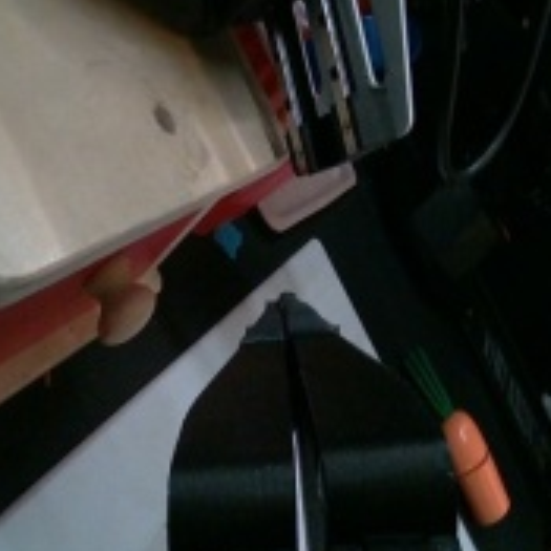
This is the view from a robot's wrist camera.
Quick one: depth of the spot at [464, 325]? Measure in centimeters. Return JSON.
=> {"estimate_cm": 49.7}
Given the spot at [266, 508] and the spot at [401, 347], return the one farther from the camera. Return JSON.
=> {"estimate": "spot at [401, 347]"}
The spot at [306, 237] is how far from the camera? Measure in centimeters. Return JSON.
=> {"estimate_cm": 36.0}
